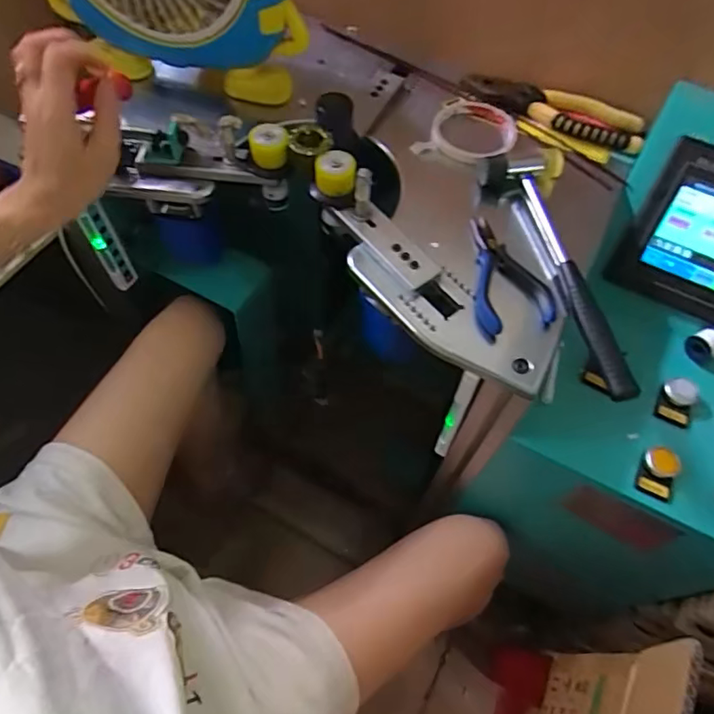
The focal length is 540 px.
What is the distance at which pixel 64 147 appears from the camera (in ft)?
1.398

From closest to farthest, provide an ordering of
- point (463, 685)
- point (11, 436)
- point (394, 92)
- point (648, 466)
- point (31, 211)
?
point (31, 211) < point (648, 466) < point (394, 92) < point (11, 436) < point (463, 685)

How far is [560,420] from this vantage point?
0.519 m

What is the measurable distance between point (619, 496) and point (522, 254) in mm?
238

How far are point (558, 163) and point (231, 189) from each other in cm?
32.3

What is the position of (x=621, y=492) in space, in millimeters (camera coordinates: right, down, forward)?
(239, 122, 490)

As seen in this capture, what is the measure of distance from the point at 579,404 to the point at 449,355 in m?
0.166

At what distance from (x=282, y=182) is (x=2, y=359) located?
1.895ft

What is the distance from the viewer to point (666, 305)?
56.4cm

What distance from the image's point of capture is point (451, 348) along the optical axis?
45.0 centimetres

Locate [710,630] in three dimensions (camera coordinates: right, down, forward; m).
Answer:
(0.377, 0.291, 0.577)

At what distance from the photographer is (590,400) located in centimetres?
52.9

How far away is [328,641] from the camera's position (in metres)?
0.546

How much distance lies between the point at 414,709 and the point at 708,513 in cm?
77.2

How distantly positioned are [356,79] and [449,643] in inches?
40.17

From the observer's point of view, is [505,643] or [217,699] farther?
[505,643]

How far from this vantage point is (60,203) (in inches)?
17.06

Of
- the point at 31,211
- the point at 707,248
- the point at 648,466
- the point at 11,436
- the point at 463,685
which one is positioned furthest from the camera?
the point at 463,685

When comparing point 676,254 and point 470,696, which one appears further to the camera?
point 470,696

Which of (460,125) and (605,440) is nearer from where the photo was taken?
(605,440)

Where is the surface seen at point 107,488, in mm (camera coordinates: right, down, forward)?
(-275, 145, 597)

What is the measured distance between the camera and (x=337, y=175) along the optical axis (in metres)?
0.488

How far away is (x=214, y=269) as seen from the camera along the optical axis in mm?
720
